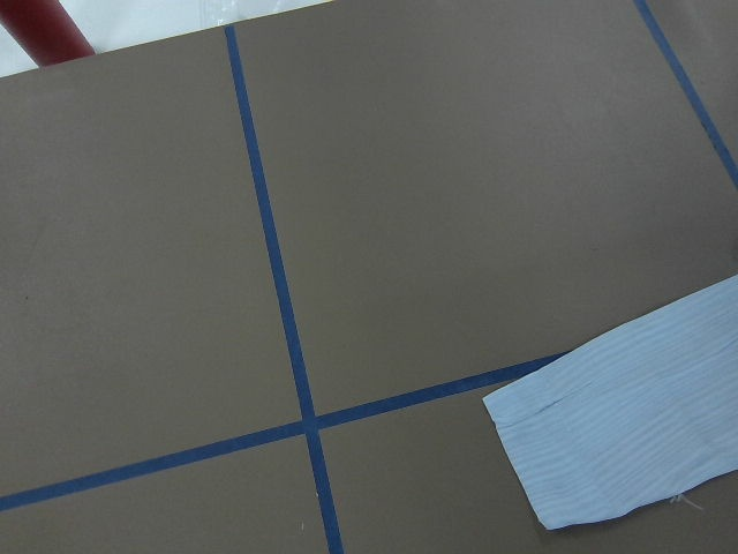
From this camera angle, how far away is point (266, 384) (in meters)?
0.420

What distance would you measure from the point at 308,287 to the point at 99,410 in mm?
188

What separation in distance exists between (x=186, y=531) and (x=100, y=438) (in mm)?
98

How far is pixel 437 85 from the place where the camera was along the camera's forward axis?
0.505 metres

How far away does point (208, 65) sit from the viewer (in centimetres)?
52.3

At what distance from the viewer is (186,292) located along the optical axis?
448mm

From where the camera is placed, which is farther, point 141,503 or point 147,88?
point 147,88

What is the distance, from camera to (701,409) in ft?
1.311

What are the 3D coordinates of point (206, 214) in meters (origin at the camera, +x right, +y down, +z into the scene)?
(-0.142, -0.058, 0.471)

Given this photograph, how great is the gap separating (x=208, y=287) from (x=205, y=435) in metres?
0.119

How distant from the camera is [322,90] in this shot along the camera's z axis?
0.508m

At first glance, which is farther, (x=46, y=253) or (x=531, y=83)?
(x=531, y=83)

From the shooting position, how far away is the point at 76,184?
48.6cm

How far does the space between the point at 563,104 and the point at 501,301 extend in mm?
201

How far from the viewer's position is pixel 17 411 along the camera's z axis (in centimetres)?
42.1

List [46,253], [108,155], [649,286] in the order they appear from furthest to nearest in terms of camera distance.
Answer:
[108,155], [46,253], [649,286]

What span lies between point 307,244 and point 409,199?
97 mm

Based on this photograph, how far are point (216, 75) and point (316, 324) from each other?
10.63 inches

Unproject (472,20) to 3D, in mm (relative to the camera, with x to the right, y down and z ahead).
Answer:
(101, -256, 528)

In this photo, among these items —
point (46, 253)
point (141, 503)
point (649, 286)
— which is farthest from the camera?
point (46, 253)

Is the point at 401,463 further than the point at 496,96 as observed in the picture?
No

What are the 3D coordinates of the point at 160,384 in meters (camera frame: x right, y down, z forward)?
(-0.165, 0.083, 0.423)

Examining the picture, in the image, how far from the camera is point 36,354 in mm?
436
